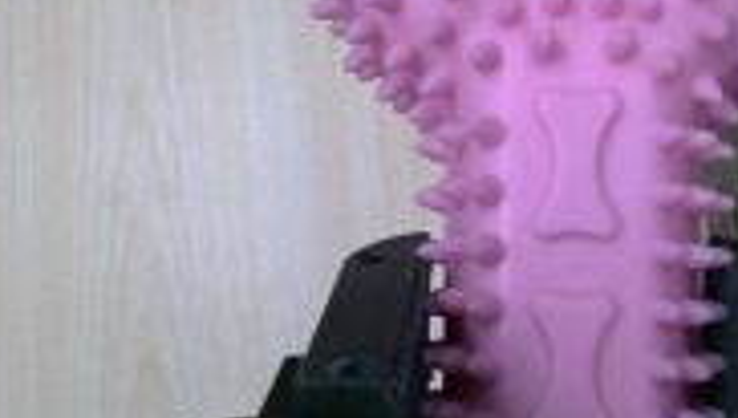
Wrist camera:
Point x=472, y=359 to point x=354, y=399, how far in cm? Leave out the unit.
=> 1.4
Answer this for the image: point x=472, y=359 closer to the camera than point x=306, y=310? Write 1 for yes and 0 for no.
=> 1
So how far away from us is point x=354, y=399 in this picture in cm? Leave out the unit.
=> 6.5
Estimate the distance between the camera and point x=517, y=306. Give it in cm. Leave out the unit.
=> 7.5
i need the depth for point x=95, y=298
Give it in cm. Leave out the unit.
=> 28.4
quick q: point x=646, y=269 under 20 cm from the cam? Write 1 for yes and 0 for no.
=> 1
